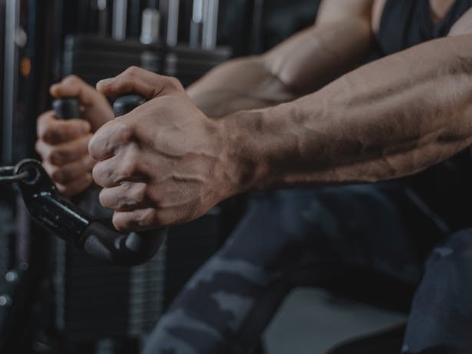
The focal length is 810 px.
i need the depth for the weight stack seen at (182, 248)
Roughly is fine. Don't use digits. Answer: Five feet
